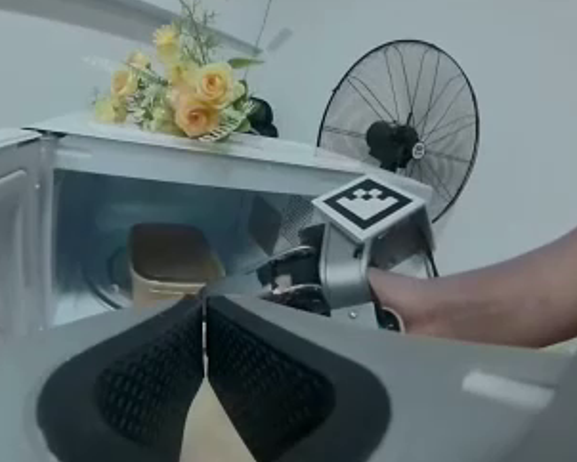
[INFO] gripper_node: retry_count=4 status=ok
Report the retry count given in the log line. The retry count is 4.
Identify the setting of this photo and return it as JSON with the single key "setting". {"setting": "indoor room with pale walls, in front of an open microwave"}
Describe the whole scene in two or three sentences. A microwave stands open with a brownish container inside, and a bunch of yellow and peach flowers sits on top of it. On the right, a person's arm reaches in, holding a grey device with a black-and-white marker on it, and a round black fan is behind against a pale wall. The dark, textured jaws of a gripper fill the bottom of the view.
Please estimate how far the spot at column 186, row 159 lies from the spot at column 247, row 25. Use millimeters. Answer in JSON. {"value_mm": 1656}
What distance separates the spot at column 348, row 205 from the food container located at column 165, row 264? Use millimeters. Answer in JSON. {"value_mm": 228}
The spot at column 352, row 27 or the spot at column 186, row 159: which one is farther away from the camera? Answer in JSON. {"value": "spot at column 352, row 27"}
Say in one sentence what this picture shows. A hand holds a gripper device with a black-and-white square marker in front of an open microwave that has a container inside, seen past the dark jaws of another gripper.
